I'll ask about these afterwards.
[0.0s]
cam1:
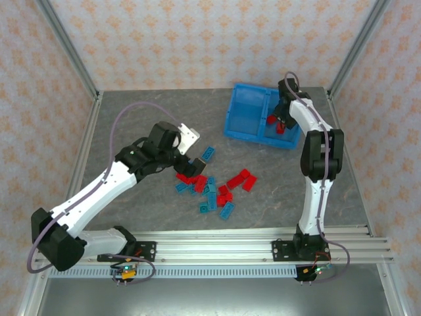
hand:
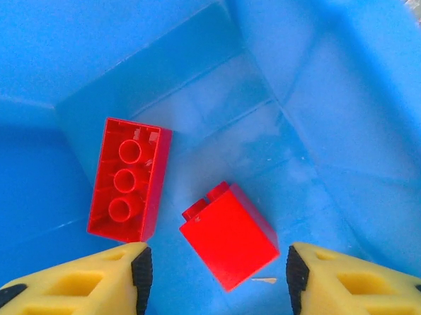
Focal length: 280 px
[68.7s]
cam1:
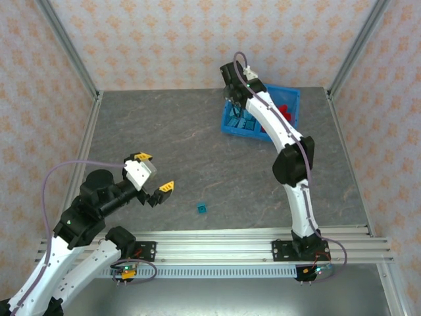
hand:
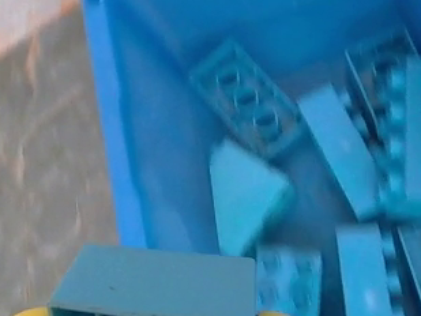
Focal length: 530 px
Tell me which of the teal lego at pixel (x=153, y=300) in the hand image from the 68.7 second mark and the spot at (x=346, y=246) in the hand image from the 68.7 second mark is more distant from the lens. spot at (x=346, y=246) in the hand image from the 68.7 second mark
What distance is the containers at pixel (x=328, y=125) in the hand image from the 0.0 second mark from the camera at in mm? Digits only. 91
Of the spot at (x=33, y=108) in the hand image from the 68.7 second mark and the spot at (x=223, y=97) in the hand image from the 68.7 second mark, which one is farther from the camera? spot at (x=33, y=108) in the hand image from the 68.7 second mark
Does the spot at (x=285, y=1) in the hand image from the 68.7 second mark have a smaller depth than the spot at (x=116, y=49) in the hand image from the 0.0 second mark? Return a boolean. False
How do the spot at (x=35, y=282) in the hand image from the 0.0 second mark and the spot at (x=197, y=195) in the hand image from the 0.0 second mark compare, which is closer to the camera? spot at (x=35, y=282) in the hand image from the 0.0 second mark
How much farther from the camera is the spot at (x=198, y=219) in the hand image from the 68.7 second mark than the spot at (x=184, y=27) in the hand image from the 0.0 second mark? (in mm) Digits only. 81
